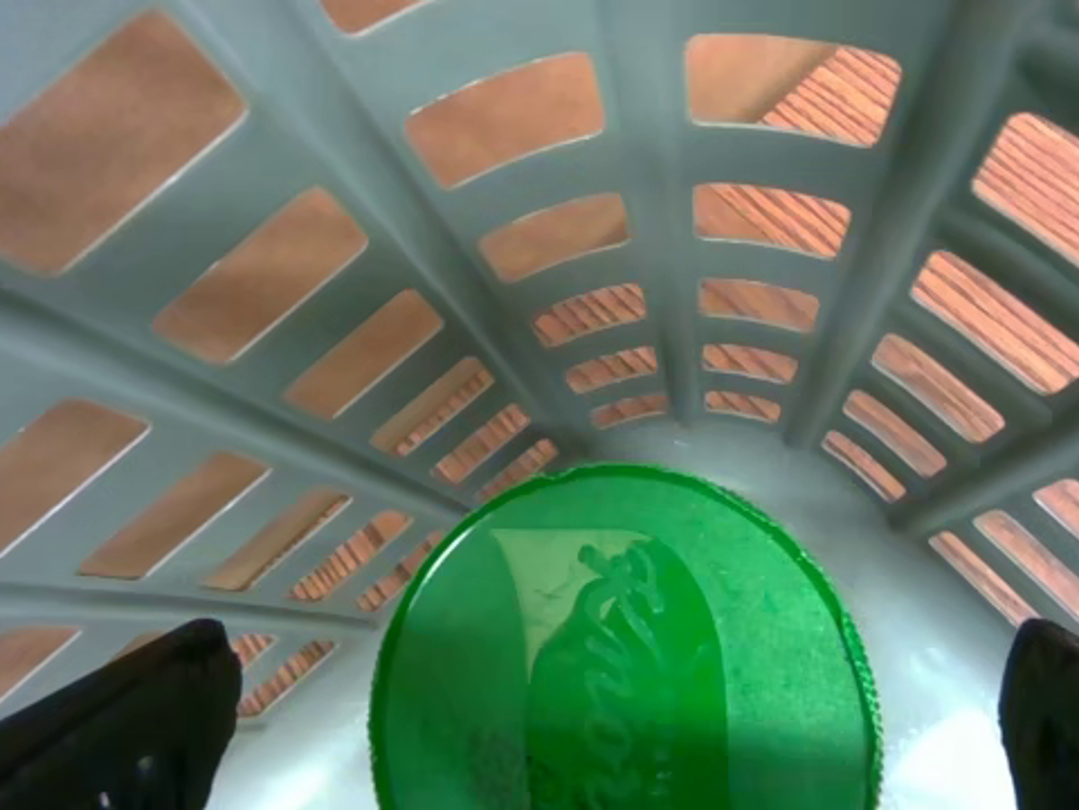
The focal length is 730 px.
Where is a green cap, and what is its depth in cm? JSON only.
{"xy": [621, 667], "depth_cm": 9.7}
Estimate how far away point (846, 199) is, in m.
0.089
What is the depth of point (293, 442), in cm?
10.6
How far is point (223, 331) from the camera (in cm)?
8.4
